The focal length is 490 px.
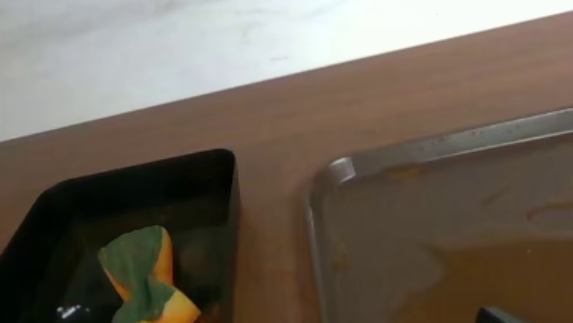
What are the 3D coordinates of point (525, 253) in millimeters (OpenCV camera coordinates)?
(145, 56, 314)

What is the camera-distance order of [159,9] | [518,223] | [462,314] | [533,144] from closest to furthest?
[462,314] < [518,223] < [533,144] < [159,9]

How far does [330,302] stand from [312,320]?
17 mm

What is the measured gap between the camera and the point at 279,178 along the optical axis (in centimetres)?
43.8

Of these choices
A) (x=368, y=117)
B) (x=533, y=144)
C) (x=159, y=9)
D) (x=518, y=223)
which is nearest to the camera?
(x=518, y=223)

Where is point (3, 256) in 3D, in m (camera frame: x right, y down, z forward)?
(-0.218, 0.073, 0.353)

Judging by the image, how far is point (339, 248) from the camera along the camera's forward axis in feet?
1.148

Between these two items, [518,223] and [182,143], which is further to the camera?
[182,143]

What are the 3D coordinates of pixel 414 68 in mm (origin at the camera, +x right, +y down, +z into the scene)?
(139, -103, 556)

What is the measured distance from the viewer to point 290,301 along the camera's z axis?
12.61 inches

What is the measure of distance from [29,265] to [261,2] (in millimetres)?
382

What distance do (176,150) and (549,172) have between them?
34.6cm

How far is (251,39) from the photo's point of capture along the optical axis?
1.960 ft

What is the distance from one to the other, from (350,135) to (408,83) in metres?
0.110

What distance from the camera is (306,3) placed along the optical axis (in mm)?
577

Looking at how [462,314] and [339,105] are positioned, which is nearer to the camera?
[462,314]

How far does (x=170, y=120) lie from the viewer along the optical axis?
59.2cm

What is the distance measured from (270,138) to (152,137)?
15.8 cm

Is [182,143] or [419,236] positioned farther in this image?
[182,143]

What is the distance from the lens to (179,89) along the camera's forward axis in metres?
0.631

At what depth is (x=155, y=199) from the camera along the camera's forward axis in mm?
436

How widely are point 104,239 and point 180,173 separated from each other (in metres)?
0.089

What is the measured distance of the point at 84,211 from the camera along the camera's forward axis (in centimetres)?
44.2
